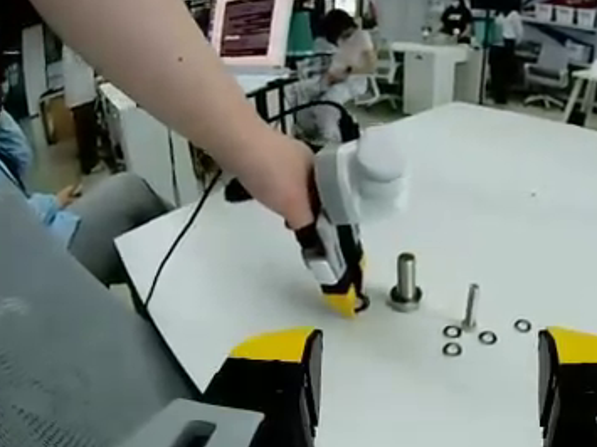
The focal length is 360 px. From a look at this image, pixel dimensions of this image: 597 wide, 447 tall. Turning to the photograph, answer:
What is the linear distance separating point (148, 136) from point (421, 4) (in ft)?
17.297

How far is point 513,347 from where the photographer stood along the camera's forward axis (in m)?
0.294

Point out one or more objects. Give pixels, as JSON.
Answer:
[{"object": "grey mesh chair", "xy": [5, 363]}]

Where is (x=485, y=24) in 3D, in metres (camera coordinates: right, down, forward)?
(1.981, -2.266, 3.120)

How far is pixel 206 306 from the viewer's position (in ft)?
1.401

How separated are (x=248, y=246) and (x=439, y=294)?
28.3cm

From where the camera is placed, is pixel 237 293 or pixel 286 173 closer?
pixel 286 173

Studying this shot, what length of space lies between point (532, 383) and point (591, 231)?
319 millimetres

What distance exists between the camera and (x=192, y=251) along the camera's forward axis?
1.749 feet

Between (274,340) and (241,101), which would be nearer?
(274,340)

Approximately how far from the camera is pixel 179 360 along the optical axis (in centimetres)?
35.6

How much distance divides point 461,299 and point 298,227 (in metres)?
0.209

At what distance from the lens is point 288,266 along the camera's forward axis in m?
0.477

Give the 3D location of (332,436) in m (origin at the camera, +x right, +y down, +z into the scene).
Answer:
(0.013, 0.181, 0.264)

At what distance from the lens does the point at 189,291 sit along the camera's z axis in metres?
0.455

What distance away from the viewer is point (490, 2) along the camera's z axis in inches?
118.17

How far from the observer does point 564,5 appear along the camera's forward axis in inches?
129.03

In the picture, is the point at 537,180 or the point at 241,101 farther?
the point at 537,180
